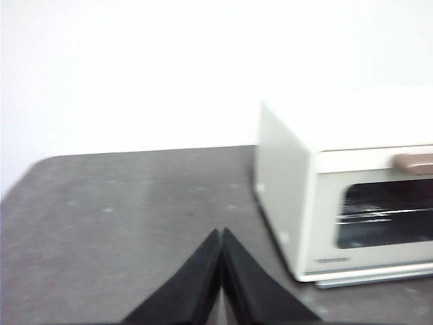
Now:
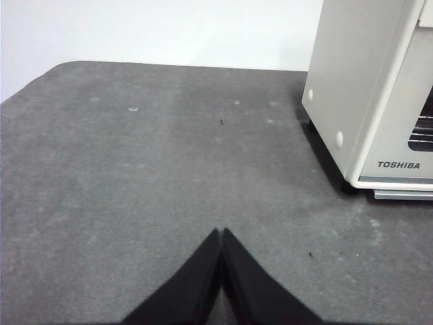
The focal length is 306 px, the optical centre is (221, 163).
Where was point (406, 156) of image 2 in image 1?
[334, 253]
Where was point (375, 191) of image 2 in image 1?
[318, 282]
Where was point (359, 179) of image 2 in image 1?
[303, 274]
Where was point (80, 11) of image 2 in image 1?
[53, 116]
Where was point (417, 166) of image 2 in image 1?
[345, 259]
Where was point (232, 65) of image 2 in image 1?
[195, 146]
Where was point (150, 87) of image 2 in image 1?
[123, 181]
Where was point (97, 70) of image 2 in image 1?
[71, 165]
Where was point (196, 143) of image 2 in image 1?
[168, 242]
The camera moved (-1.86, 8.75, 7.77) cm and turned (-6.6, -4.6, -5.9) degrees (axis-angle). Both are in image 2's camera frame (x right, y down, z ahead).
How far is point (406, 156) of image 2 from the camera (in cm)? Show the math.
Match in image 1: (334, 253)
Lens distortion: small
Without the rotation = (334, 253) rotated by (6.6, 4.6, 5.9) degrees = (351, 230)
Parallax in y = 230 - 156 = 74 px
Pixels from centre = 230 - 163 = 67 px
Depth = (focal length × move down - pixels from centre × move ahead) / parallax = (306 × 8.75 - 67 × 7.77) / 74 = (2677.5 - 520.59) / 74 = 2156.91 / 74 = 29.1 cm
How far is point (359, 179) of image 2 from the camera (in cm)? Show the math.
Match in image 1: (303, 274)
Lens distortion: small
Without the rotation = (303, 274) rotated by (6.6, 4.6, 5.9) degrees = (316, 247)
Parallax in y = 247 - 179 = 68 px
Pixels from centre = 247 - 163 = 84 px
Depth = (focal length × move down - pixels from centre × move ahead) / parallax = (306 × 8.75 - 84 × 7.77) / 68 = (2677.5 - 652.68) / 68 = 2024.82 / 68 = 29.8 cm
